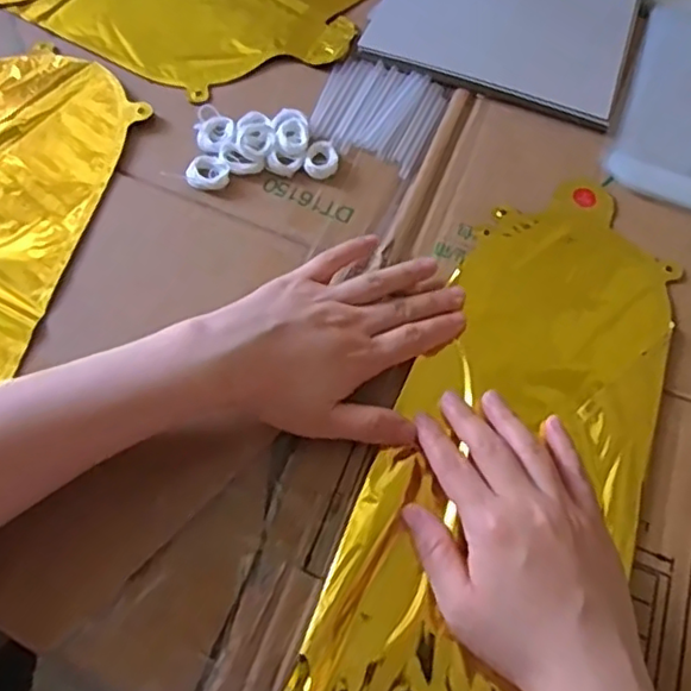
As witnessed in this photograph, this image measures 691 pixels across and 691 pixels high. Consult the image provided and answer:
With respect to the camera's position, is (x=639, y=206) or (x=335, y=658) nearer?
(x=335, y=658)

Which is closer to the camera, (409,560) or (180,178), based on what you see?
(409,560)

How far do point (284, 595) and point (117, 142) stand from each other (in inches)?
12.07

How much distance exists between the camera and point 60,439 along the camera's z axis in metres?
0.342

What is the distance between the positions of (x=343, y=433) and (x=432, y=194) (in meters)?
0.182

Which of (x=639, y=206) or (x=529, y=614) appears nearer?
(x=529, y=614)

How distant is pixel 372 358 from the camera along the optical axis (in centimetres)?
40.1

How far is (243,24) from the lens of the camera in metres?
0.534

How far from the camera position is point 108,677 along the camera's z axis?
366 millimetres

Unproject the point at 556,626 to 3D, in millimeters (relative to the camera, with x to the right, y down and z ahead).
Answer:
(91, 118, 337)

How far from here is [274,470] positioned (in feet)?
1.308

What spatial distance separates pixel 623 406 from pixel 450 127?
225mm

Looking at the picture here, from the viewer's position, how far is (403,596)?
37.4 centimetres

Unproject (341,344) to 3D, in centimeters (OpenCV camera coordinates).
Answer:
(-0.2, -0.4, 39.2)

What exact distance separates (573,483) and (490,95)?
11.42 inches

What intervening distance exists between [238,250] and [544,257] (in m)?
0.197

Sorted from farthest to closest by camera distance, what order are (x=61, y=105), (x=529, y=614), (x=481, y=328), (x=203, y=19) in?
(x=203, y=19) → (x=61, y=105) → (x=481, y=328) → (x=529, y=614)

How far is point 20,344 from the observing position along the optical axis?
1.379 ft

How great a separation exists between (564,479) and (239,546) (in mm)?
168

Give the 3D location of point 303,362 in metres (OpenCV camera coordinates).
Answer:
(-0.022, 0.006, 0.382)

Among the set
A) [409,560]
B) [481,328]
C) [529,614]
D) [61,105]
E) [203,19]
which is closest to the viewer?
[529,614]

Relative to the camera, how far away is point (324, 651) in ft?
1.189

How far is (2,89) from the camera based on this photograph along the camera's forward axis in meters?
0.491
